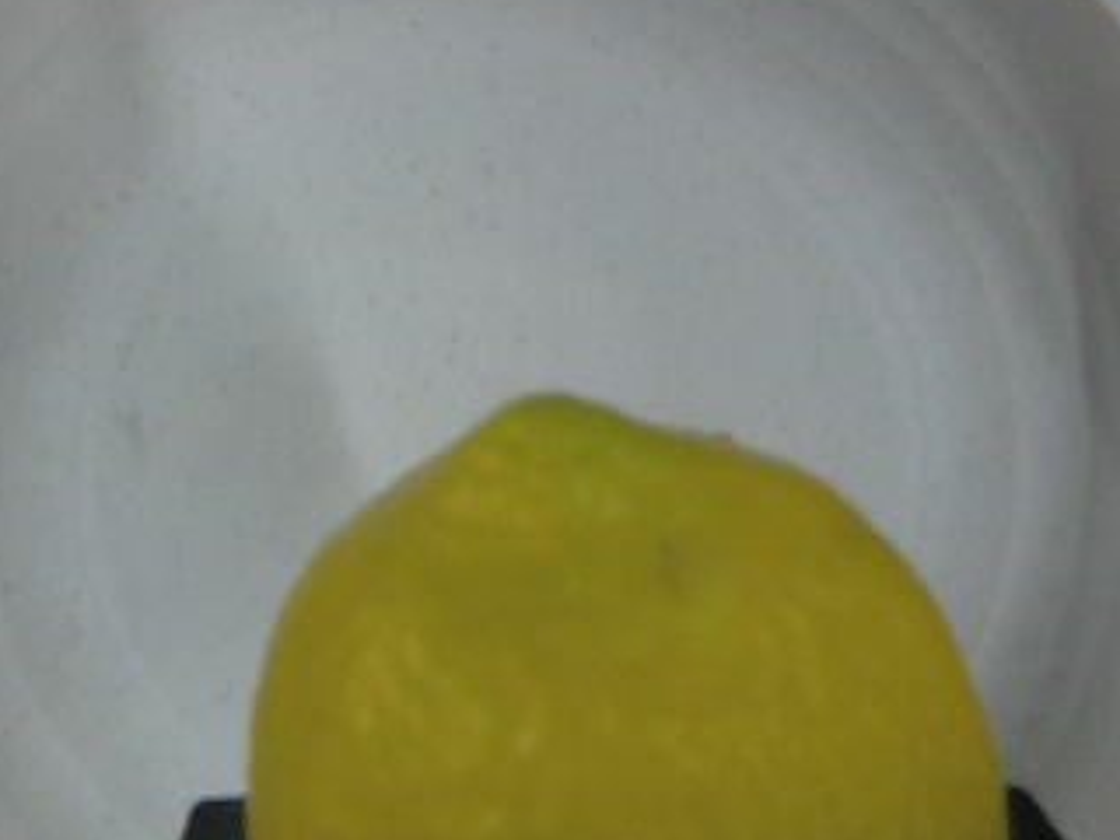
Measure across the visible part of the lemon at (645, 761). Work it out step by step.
True size ≈ 6.4 cm
Opposite edges: (253, 761), (995, 761)
Apparent size = 995 - 253 = 742 px
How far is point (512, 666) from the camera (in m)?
0.129
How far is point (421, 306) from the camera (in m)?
0.219
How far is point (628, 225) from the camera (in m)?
0.218
